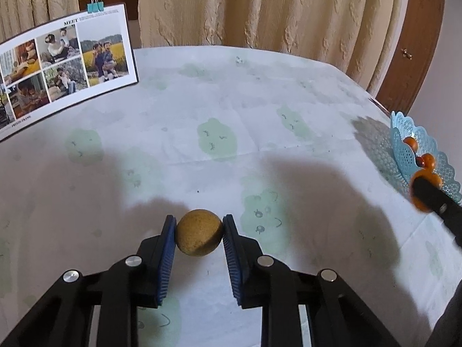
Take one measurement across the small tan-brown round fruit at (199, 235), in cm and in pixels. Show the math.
Real size ≈ 2.6 cm
Edge pixels: (199, 209), (199, 256)
Size in the image = 256 - 209 = 47 px
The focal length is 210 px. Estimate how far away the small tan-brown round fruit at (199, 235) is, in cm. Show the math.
Depth = focal length · real size / size in the image = 210 · 2.6 / 47 = 11.6 cm
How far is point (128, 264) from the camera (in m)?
0.07
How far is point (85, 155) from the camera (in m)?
0.21
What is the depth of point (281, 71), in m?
0.40
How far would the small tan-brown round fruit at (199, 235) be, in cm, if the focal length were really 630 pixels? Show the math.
Depth = focal length · real size / size in the image = 630 · 2.6 / 47 = 34.9 cm
